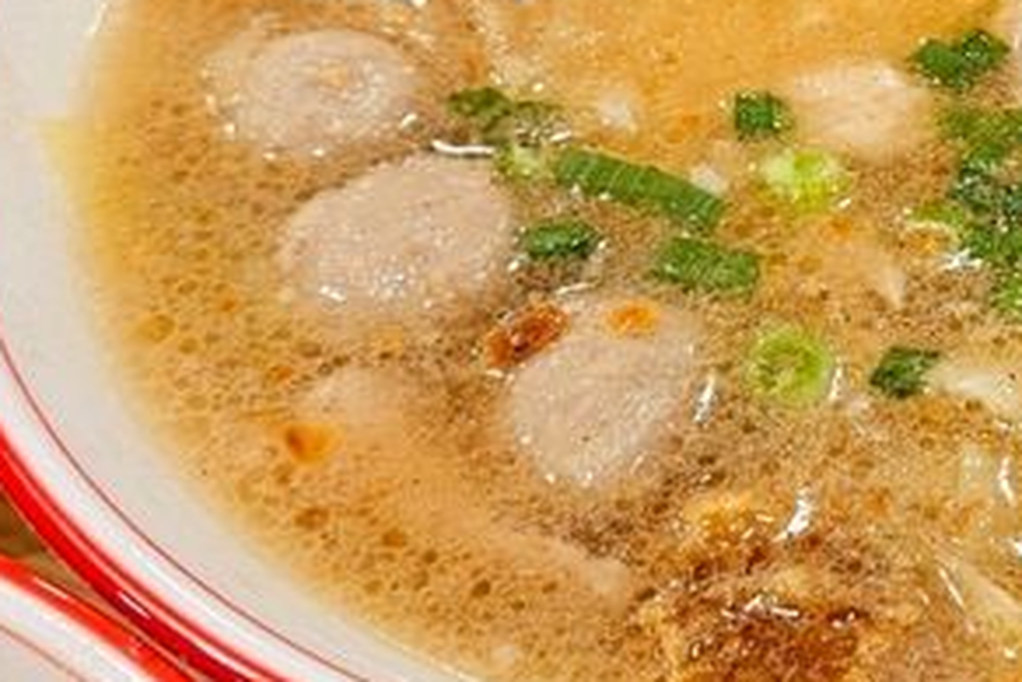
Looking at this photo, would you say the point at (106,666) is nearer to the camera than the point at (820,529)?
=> Yes.
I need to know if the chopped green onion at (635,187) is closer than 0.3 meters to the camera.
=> No.
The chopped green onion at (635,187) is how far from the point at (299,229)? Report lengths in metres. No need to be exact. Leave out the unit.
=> 0.04
